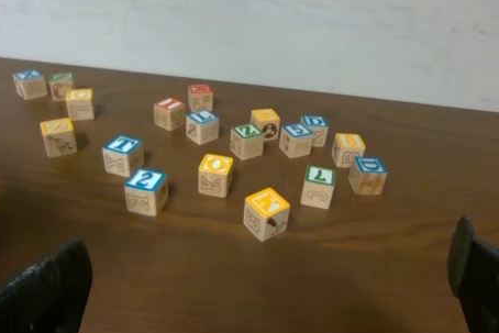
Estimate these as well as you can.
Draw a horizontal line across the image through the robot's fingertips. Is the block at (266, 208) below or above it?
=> above
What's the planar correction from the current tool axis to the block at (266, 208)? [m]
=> left 0.001 m / down 0.111 m
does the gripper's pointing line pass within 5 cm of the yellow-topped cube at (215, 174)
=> no
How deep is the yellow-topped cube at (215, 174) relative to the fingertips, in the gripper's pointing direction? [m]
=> 0.233 m
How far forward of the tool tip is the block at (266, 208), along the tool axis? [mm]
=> 188 mm
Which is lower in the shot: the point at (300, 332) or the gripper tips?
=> the point at (300, 332)
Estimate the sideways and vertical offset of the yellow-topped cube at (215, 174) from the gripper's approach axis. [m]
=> left 0.051 m / down 0.103 m
